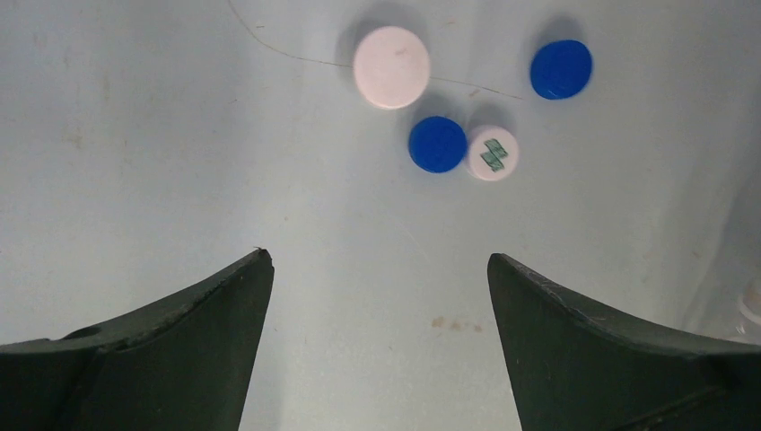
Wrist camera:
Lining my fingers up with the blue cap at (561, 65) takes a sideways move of 3.8 inches right.
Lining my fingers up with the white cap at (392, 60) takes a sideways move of 0.3 inches right.
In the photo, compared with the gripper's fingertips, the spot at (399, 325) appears lower.
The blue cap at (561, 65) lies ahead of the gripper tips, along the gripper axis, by 4.3 inches.
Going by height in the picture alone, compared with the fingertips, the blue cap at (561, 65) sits higher.
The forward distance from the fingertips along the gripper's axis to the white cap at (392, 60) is 3.9 inches.
